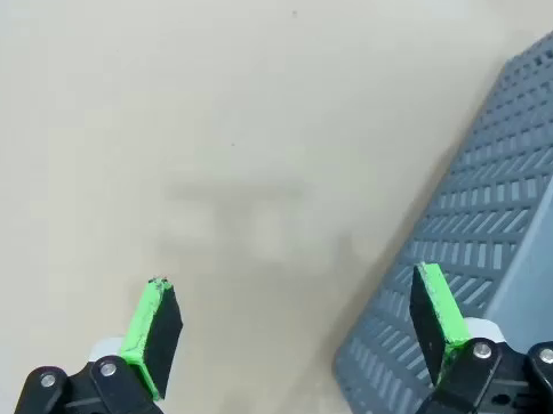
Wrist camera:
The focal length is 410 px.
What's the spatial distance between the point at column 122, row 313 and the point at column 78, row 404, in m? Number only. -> 0.155
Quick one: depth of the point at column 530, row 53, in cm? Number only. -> 22.8
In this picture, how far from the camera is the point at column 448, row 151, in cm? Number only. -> 26.2
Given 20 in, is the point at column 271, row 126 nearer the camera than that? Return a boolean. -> true
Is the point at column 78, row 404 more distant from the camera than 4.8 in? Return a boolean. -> false
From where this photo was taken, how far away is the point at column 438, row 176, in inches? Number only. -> 10.2
